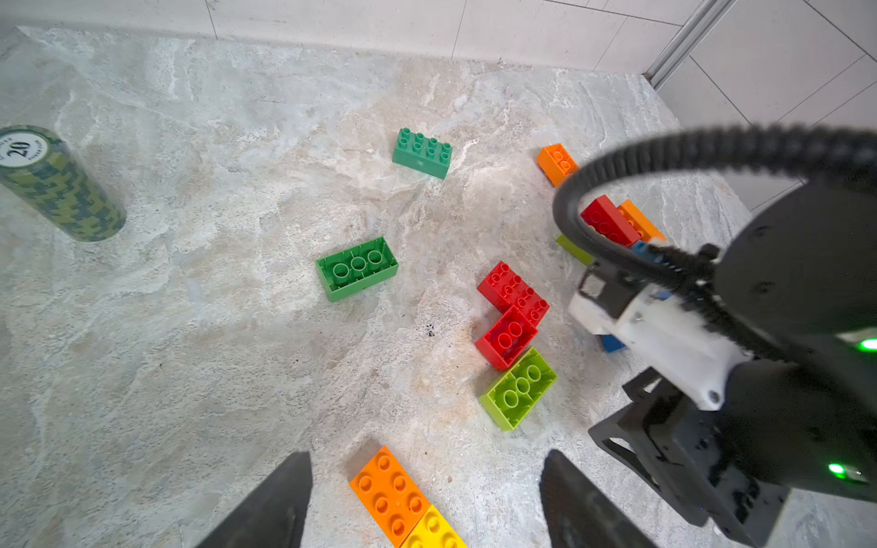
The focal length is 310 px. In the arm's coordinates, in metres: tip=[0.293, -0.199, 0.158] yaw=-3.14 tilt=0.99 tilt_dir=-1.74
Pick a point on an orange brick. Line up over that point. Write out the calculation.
Orange brick: at (394, 501)
Spot straight below the gripper: (378, 464)
Gap right in the image ≈ 0.012 m
Gap up in the image ≈ -0.020 m
Image right, in the arm's axes = (cos(yaw), sin(yaw)) = (cos(-3.14), sin(-3.14)) = (-1.000, -0.002)
Image up, in the arm's axes = (-sin(yaw), cos(yaw)) = (0.002, -1.000)
Move = gap right × image right + gap up × image up = 0.012 × (-1.000, -0.002) + (-0.020) × (0.002, -1.000) = (-0.012, 0.020) m
New position = tip + move = (0.293, -0.199) + (-0.012, 0.020) = (0.281, -0.179) m
Distance to move = √((-0.012)² + 0.020²) = 0.023 m
Already lined up (within 0.02 m)? 0.023 ≥ 0.02, so no
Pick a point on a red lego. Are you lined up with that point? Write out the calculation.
Red lego: at (509, 335)
Spot straight below the gripper: (378, 464)
Gap right in the image ≈ 0.107 m
Gap up in the image ≈ 0.092 m
Image right, in the arm's axes = (cos(yaw), sin(yaw)) = (cos(-3.14), sin(-3.14)) = (-1.000, -0.002)
Image up, in the arm's axes = (-sin(yaw), cos(yaw)) = (0.002, -1.000)
Move = gap right × image right + gap up × image up = 0.107 × (-1.000, -0.002) + 0.092 × (0.002, -1.000) = (-0.107, -0.092) m
New position = tip + move = (0.293, -0.199) + (-0.107, -0.092) = (0.186, -0.291) m
Distance to move = √((-0.107)² + (-0.092)²) = 0.141 m
Lined up (within 0.02 m)? 0.141 ≥ 0.02, so no
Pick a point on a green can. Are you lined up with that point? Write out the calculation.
Green can: at (83, 213)
Spot straight below the gripper: (378, 464)
Gap right in the image ≈ -0.220 m
Gap up in the image ≈ 0.145 m
Image right, in the arm's axes = (cos(yaw), sin(yaw)) = (cos(-3.14), sin(-3.14)) = (-1.000, -0.002)
Image up, in the arm's axes = (-sin(yaw), cos(yaw)) = (0.002, -1.000)
Move = gap right × image right + gap up × image up = -0.220 × (-1.000, -0.002) + 0.145 × (0.002, -1.000) = (0.220, -0.145) m
New position = tip + move = (0.293, -0.199) + (0.220, -0.145) = (0.513, -0.344) m
Distance to move = √(0.220² + (-0.145)²) = 0.263 m
Lined up (within 0.02 m)? 0.263 ≥ 0.02, so no
